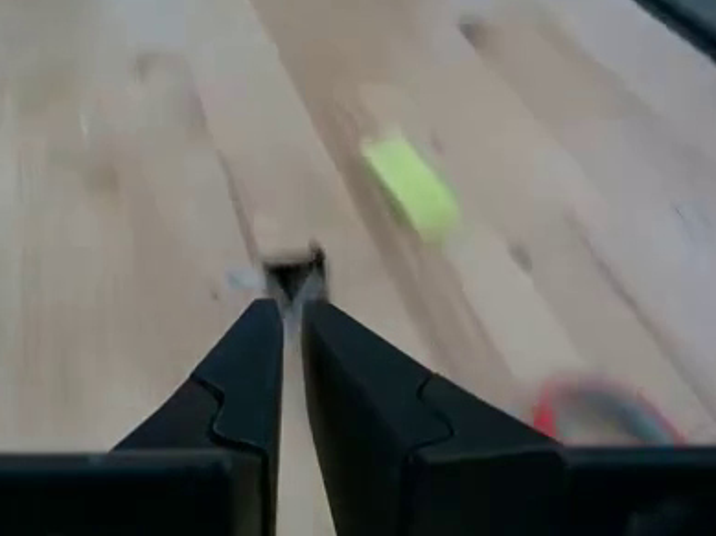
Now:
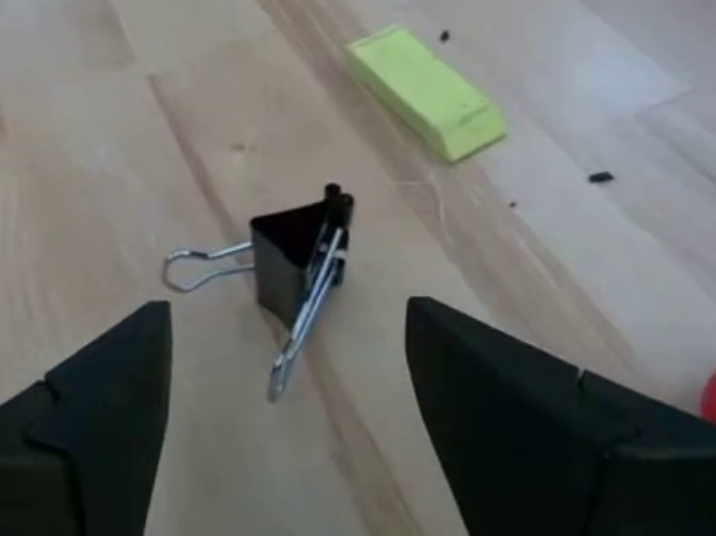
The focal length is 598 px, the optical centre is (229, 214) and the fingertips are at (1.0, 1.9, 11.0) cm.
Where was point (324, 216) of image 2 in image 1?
[313, 264]
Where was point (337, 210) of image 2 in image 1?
[318, 260]
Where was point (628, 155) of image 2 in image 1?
[548, 247]
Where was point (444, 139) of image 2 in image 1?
[413, 221]
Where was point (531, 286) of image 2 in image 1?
[455, 331]
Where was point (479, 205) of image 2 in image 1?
[434, 274]
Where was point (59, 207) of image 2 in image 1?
[152, 243]
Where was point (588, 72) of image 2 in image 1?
[537, 183]
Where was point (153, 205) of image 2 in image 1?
[211, 246]
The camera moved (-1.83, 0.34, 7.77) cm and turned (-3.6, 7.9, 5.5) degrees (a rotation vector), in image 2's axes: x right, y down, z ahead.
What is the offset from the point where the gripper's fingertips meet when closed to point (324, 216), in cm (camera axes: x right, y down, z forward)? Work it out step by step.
Same point in image 1: (313, 264)
Lens distortion: small
Without the rotation = (313, 264) rotated by (3.6, -7.9, -5.5) degrees = (233, 222)
Disparity in x = 233 - 324 = -91 px
Pixels from centre = 233 - 229 = 4 px
Depth = (focal length * move right - pixels from centre * move ahead) / disparity = (598 * (-1.83) - 4 * 7.77) / (-91) = (-1094.34 - 31.08) / (-91) = -1125.42 / (-91) = 12.4 cm
Right of the camera = (x - centre x) * depth / focal length = (324 - 229) * 12.4 / 598 = 2.0 cm
Down from the camera = (y - centre y) * depth / focal length = (216 - 214) * 12.4 / 598 = 0.0 cm
From the fingertips = (right, down, depth) - fingertips = (2.0, 0.0, 12.4) - (1.0, 1.9, 11.0) = (1.0, -1.9, 1.4) cm
If I closed now, would that point be between the fingertips? no
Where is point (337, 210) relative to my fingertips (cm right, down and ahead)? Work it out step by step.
Same point in image 1: (318, 260)
Lens distortion: small
Without the rotation = (318, 260) rotated by (3.6, -7.9, -5.5) degrees = (237, 217)
Disparity in x = 237 - 337 = -100 px
Pixels from centre = 237 - 229 = 8 px
Depth = (focal length * move right - pixels from centre * move ahead) / disparity = (598 * (-1.83) - 8 * 7.77) / (-100) = (-1094.34 - 62.16) / (-100) = -1156.5 / (-100) = 11.6 cm
Right of the camera = (x - centre x) * depth / focal length = (337 - 229) * 11.6 / 598 = 2.1 cm
Down from the camera = (y - centre y) * depth / focal length = (210 - 214) * 11.6 / 598 = -0.1 cm
From the fingertips = (right, down, depth) - fingertips = (2.1, -0.1, 11.6) - (1.0, 1.9, 11.0) = (1.1, -2.0, 0.6) cm
If I closed now, would that point be between the fingertips? maybe
